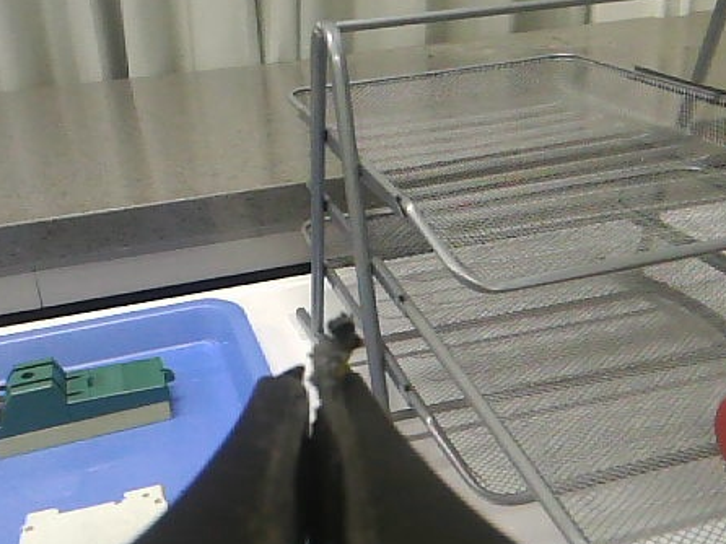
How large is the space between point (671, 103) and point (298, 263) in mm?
354

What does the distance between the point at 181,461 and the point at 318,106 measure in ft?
0.807

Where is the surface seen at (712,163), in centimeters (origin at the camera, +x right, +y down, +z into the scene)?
(22.9, -7.2, 54.5)

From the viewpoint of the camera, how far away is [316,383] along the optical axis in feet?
0.396

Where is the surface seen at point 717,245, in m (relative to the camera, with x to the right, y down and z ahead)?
(0.172, -0.014, 0.406)

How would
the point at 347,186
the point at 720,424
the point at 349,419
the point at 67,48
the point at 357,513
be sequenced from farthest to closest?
the point at 67,48
the point at 347,186
the point at 720,424
the point at 349,419
the point at 357,513

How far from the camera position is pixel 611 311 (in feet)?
2.126

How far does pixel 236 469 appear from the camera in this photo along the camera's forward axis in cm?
9.2

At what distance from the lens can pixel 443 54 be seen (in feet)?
4.154

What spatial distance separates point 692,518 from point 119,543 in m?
0.311

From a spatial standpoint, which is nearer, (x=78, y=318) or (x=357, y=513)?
(x=357, y=513)

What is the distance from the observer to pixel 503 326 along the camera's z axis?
0.635 meters

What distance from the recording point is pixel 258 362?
0.567 metres

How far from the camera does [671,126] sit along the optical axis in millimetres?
584

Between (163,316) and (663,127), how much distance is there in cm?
40.6

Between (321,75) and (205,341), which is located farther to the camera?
(205,341)

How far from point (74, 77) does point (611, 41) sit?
2.707ft

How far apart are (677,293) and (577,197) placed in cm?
20.9

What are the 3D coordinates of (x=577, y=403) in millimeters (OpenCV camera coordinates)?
(141, 86, 546)

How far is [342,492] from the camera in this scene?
3.49 inches

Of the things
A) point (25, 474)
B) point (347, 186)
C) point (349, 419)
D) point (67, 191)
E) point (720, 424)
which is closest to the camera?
point (349, 419)

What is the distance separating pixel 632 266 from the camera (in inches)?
15.76

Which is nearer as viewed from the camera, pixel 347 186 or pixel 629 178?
pixel 347 186
